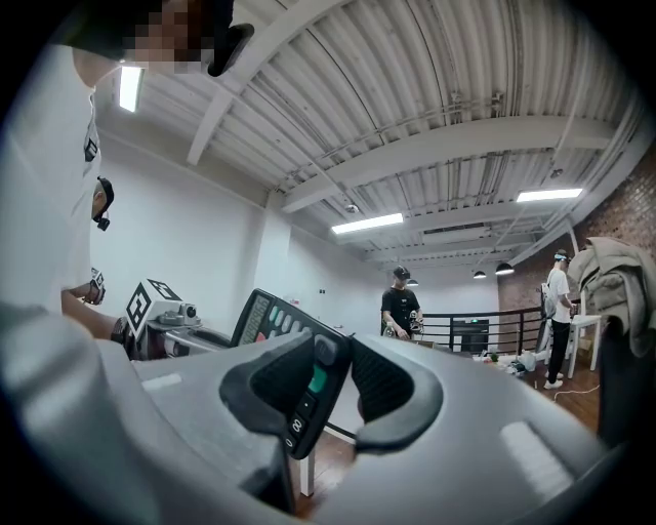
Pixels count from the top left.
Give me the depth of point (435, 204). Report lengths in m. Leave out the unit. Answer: 2.55
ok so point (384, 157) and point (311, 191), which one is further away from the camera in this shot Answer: point (311, 191)
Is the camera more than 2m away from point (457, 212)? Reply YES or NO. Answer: YES.
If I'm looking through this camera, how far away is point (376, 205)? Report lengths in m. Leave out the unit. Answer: 2.87
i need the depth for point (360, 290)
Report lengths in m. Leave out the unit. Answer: 5.00
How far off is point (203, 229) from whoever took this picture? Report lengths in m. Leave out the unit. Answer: 1.80
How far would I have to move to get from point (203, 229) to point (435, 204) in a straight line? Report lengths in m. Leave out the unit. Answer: 3.89
